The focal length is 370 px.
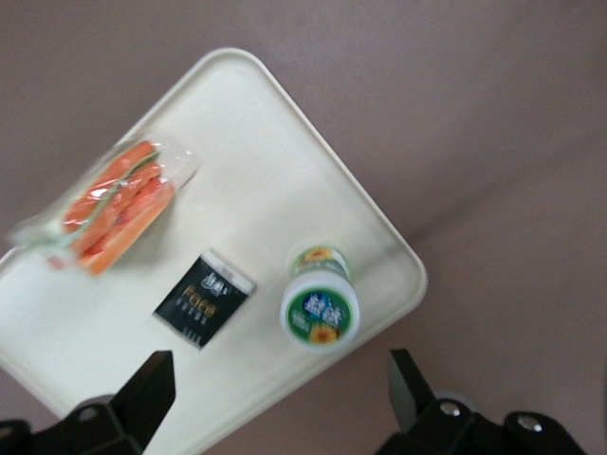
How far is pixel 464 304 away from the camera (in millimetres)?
328

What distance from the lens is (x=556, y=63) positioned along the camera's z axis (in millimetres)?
275

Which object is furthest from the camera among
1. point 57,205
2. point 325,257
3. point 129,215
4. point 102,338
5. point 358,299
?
point 102,338

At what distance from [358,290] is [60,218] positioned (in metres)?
0.233

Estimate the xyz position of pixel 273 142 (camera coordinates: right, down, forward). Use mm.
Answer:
(-28, -70, 300)

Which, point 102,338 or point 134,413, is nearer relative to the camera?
point 134,413

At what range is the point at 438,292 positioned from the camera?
0.326 metres

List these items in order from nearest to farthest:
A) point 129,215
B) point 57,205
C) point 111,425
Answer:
1. point 111,425
2. point 57,205
3. point 129,215

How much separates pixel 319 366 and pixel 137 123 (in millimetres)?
269

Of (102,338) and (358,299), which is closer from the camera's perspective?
(358,299)

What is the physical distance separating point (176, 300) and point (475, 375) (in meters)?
0.284

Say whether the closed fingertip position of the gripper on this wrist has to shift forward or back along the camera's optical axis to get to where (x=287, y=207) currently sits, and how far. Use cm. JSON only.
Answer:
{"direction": "forward", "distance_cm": 15.8}

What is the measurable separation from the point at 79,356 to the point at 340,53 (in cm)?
37.7

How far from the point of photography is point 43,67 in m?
0.298

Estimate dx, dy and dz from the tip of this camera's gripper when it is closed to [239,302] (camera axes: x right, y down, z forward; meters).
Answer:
(-0.048, 0.010, 0.153)

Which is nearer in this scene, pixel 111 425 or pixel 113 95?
pixel 111 425

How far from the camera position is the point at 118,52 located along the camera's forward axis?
29.2 cm

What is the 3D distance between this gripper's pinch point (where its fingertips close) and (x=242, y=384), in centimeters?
23.5

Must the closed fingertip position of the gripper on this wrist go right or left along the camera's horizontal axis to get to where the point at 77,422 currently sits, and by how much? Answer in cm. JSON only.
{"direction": "left", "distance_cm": 4.9}

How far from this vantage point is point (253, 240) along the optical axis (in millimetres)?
322

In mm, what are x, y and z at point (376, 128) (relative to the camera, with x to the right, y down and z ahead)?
(55, -81, 295)

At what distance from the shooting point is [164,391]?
0.429ft

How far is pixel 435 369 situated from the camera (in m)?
0.346

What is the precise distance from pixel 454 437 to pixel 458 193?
0.820ft

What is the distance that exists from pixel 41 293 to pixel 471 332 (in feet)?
1.340

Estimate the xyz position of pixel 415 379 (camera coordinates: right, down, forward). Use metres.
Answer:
(0.034, 0.048, 0.114)

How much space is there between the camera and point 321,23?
0.913 feet
